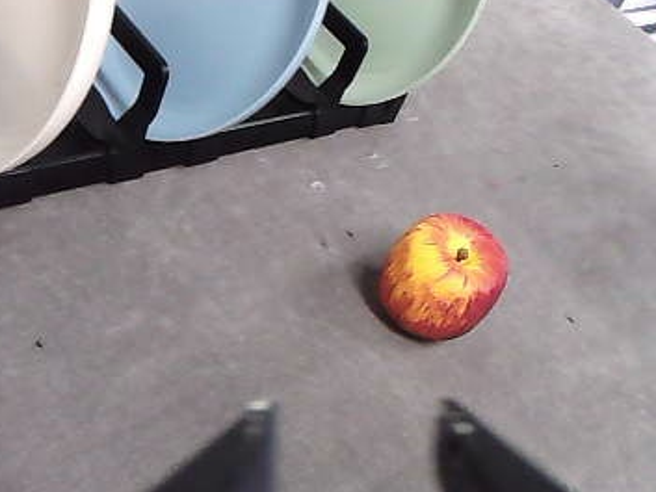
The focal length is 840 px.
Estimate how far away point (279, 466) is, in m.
0.412
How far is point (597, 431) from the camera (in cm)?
52.1
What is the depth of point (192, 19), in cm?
52.1
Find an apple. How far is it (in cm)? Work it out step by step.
Position in the image: (445, 275)
Edge pixels: (396, 323), (488, 231)
Apparent size = √((488 - 396)² + (323 - 231)²) = 130 px
Actual size ≈ 7.6 cm
Depth = focal length · actual size / apparent size = 840 · 7.6 / 130 = 49.1 cm
